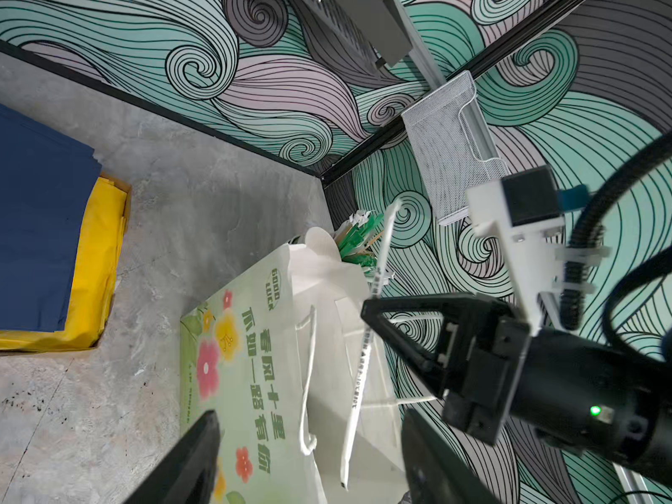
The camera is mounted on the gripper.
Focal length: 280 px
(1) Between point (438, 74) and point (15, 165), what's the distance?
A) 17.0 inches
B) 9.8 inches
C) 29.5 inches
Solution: C
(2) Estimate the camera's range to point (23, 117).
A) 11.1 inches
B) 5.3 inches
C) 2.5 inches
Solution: A
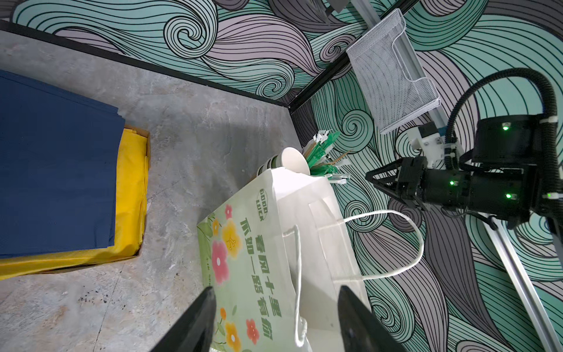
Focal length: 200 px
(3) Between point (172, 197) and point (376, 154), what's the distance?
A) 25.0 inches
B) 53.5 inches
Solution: A
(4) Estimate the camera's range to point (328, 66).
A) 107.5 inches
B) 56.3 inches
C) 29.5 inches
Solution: C
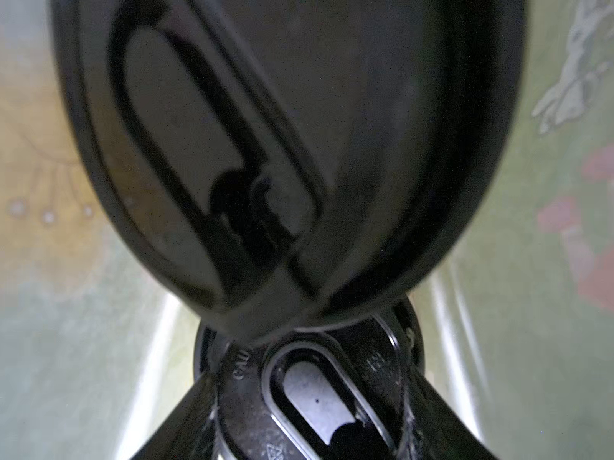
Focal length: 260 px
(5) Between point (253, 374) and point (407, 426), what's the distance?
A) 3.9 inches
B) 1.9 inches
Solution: B
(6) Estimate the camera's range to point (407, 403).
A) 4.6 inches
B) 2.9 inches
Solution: B
